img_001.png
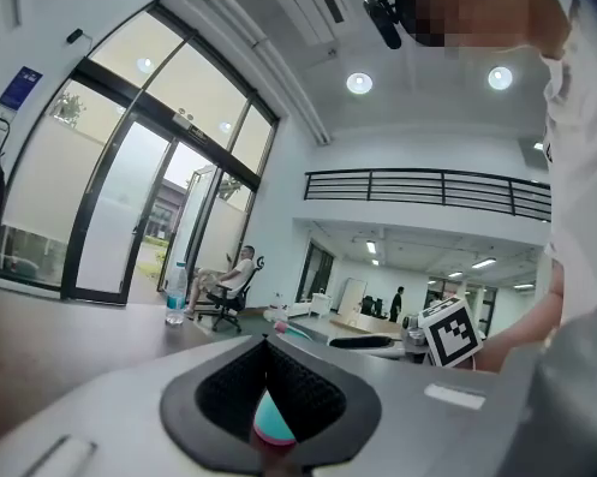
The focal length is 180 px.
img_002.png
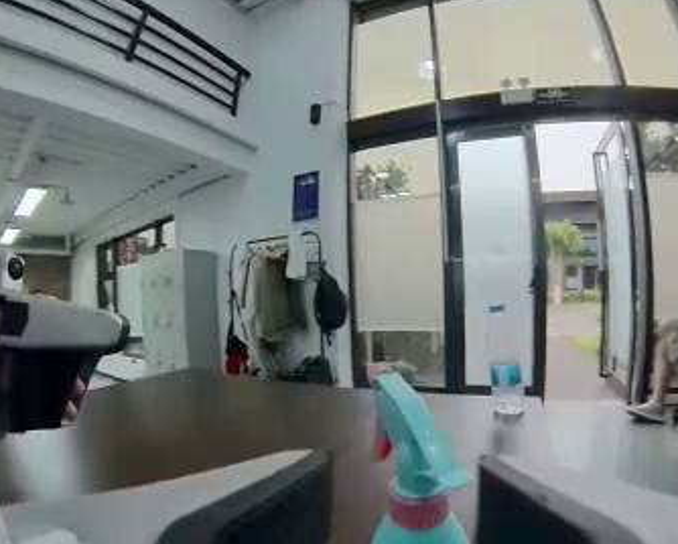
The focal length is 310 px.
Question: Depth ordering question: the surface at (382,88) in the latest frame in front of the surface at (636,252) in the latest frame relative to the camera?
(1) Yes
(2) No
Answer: 2

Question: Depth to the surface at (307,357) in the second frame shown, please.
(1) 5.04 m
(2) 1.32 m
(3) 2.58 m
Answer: 3

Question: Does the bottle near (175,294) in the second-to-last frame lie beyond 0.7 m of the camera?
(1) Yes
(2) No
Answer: 2

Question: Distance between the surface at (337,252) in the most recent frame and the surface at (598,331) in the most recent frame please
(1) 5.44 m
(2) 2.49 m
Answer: 2

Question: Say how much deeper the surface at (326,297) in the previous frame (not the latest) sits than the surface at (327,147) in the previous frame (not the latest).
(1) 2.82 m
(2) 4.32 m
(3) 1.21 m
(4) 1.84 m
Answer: 3

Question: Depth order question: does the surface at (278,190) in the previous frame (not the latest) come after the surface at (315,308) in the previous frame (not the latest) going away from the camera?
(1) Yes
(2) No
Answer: 2

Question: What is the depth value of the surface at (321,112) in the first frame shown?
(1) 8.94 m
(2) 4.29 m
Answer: 2

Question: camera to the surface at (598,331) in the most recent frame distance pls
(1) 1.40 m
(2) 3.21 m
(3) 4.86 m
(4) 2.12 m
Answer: 4

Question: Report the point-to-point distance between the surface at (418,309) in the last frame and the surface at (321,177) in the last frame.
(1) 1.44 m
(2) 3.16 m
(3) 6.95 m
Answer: 1

